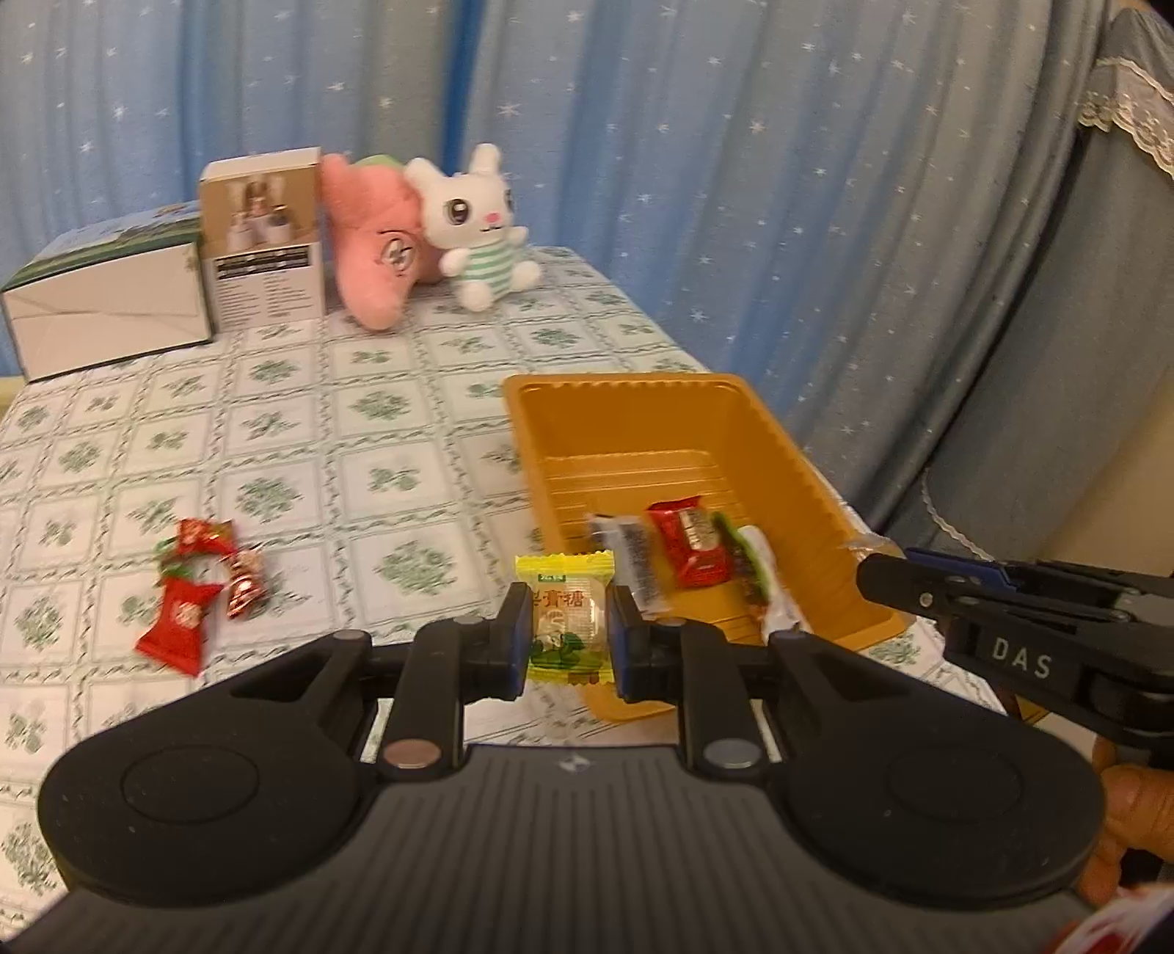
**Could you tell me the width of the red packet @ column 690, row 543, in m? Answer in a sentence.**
The breadth of the red packet @ column 690, row 543 is about 0.039 m.

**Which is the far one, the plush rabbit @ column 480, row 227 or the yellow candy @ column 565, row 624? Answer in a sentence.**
Given the plush rabbit @ column 480, row 227 and the yellow candy @ column 565, row 624, the farther one from the lens is the plush rabbit.

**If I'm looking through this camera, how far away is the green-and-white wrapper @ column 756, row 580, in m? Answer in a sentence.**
Relative to the camera, the green-and-white wrapper @ column 756, row 580 sits at a depth of 0.358 m.

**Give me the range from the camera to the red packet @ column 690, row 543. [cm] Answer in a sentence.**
The camera sees the red packet @ column 690, row 543 at a depth of 36.7 cm.

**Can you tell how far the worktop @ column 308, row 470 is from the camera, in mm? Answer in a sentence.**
The camera is separated from the worktop @ column 308, row 470 by 401 mm.

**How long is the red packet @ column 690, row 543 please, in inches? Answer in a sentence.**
The length of the red packet @ column 690, row 543 is about 2.6 in.

